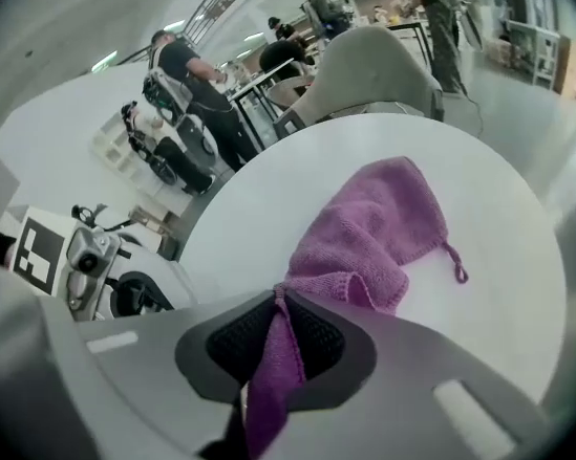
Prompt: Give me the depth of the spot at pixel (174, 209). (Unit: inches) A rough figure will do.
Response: It's roughly 82 in from the lens.

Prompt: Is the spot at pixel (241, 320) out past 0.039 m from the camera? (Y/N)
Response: Y

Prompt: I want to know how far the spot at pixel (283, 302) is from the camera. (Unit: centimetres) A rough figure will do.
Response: 11 cm from the camera.

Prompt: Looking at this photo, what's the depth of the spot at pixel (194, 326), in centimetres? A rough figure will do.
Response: Somewhere near 6 cm.

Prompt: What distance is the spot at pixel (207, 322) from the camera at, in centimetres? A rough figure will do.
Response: Estimated at 7 cm.

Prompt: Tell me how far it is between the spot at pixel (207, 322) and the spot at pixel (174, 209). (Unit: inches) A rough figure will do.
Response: roughly 104 in

